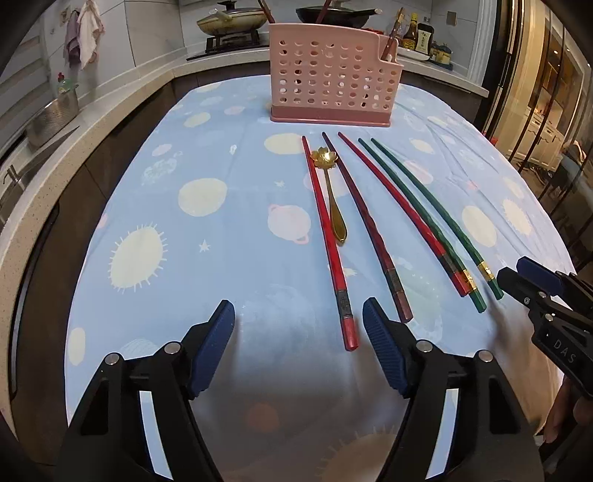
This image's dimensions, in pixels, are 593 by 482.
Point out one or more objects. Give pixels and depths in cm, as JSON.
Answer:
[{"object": "gold flower-bowled spoon", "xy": [329, 189], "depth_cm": 20.7}, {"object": "pink perforated utensil holder", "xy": [333, 88], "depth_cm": 25.2}]

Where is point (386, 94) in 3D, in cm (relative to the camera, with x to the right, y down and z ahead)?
(12.9, -20.9, 26.0)

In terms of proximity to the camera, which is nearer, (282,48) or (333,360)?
(333,360)

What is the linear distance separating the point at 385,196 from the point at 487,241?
12.4 cm

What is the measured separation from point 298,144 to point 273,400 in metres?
0.253

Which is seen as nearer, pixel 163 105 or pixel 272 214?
pixel 272 214

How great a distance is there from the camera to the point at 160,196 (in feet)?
0.662

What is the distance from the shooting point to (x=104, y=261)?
0.516 feet

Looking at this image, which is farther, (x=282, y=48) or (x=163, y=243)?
(x=282, y=48)

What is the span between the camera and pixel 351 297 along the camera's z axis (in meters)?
0.146

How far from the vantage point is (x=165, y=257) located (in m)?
0.162

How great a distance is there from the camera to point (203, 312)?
0.138 metres

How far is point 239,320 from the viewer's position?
136 mm

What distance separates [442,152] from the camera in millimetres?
267

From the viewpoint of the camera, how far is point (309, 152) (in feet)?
0.784

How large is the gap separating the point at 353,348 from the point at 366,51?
31.8cm

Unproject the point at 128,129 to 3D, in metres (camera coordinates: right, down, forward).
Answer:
(-0.390, -0.257, 0.375)

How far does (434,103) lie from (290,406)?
0.648 metres
